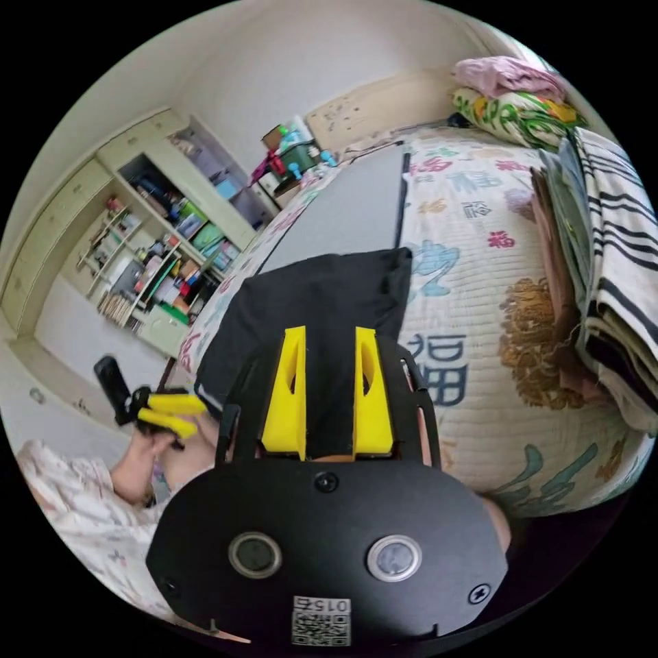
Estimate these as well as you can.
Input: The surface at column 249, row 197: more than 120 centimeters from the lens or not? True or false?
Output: true
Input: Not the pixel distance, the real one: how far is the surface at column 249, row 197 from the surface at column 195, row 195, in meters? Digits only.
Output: 1.118
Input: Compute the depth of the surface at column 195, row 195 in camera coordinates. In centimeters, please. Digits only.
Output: 202.6
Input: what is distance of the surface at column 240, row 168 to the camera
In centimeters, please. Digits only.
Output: 224.4
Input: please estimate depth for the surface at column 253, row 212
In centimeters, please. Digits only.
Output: 310.3
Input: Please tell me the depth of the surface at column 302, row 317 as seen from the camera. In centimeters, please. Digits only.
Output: 38.9
